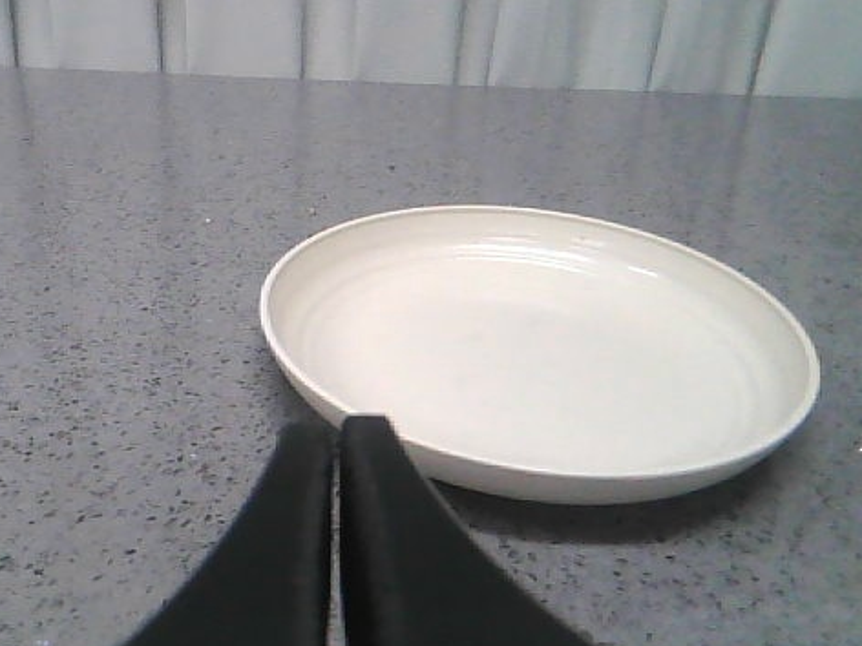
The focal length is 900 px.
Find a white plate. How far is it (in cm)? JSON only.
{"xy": [559, 358], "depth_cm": 34.4}
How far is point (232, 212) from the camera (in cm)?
48.9
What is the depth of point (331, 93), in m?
0.721
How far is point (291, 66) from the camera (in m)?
0.766
